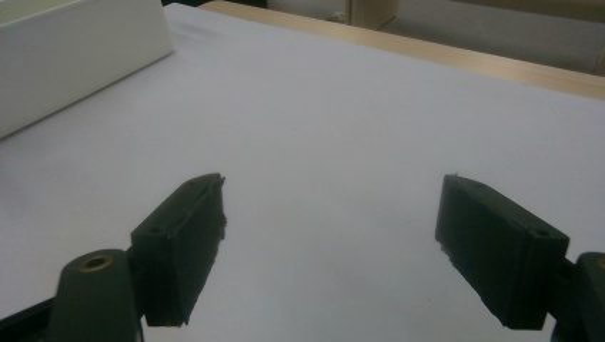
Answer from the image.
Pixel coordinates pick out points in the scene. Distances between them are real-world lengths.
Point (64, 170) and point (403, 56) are 38.7 centimetres apart.
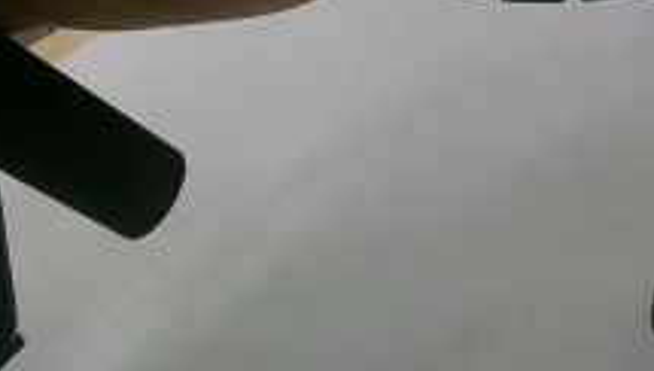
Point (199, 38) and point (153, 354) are 25.7 centimetres apart.
